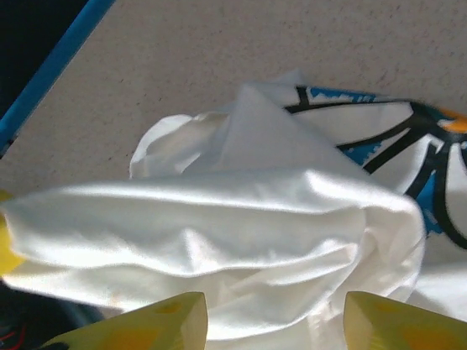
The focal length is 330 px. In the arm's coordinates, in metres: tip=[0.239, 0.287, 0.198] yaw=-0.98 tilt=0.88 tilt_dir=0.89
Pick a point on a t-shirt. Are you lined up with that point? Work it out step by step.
T-shirt: pixel (252, 225)
Going straight down, the gripper lands at: (355, 310)
Offset right in the image: about -0.031 m
Offset up in the image: about 0.040 m
Image right, in the arm's axes = (cos(yaw), sin(yaw)) = (cos(-0.98), sin(-0.98)) = (0.557, -0.830)
Image up, in the arm's axes = (-sin(yaw), cos(yaw)) = (0.830, 0.557)
Move = offset right * image right + offset up * image up = -0.031 * (0.557, -0.830) + 0.040 * (0.830, 0.557) = (0.016, 0.048) m
Goal = tip + move = (0.239, 0.287) + (0.016, 0.048) = (0.255, 0.335) m
Distance to move = sqrt(0.016^2 + 0.048^2) = 0.051 m
Lined up (within 0.02 m)? 0.051 >= 0.02, so no
